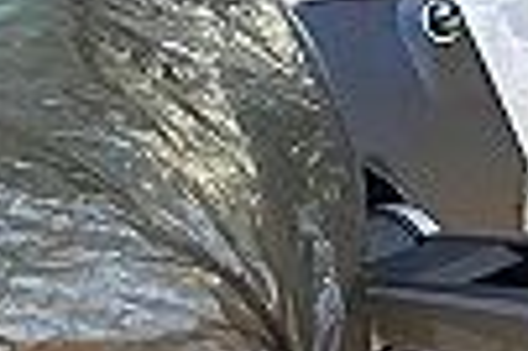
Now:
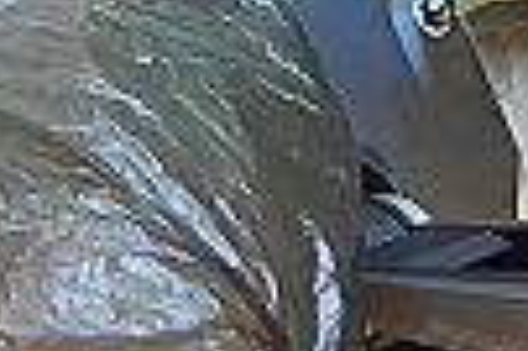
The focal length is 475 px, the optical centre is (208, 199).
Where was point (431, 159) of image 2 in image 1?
[438, 169]
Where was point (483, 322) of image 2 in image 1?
[496, 345]
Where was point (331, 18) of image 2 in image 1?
[337, 27]
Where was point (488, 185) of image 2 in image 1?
[497, 196]
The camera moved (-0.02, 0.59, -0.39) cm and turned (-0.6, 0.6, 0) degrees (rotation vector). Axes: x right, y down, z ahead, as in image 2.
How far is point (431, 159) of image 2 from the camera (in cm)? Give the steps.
Same point in image 1: (438, 169)
Lens distortion: small
With the camera's turn undone = (438, 169) rotated by (0.6, -0.6, 0) degrees = (432, 164)
Disparity in y = 164 − 159 = 5 px, too small to triangulate
Depth ≈ 54.2 cm
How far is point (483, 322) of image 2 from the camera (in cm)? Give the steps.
Same point in image 1: (496, 345)
Lens distortion: small
With the camera's turn undone = (496, 345) rotated by (0.6, -0.6, 0) degrees = (488, 339)
Disparity in y = 339 − 322 = 17 px
Pixels from centre = 339 − 199 = 140 px
Depth = (focal length × move down − pixels from centre × move ahead) / disparity = (475 × 0.59 − 140 × (-0.39)) / 17 = (280.25 − (-54.6)) / 17 = 334.85 / 17 = 19.7 cm
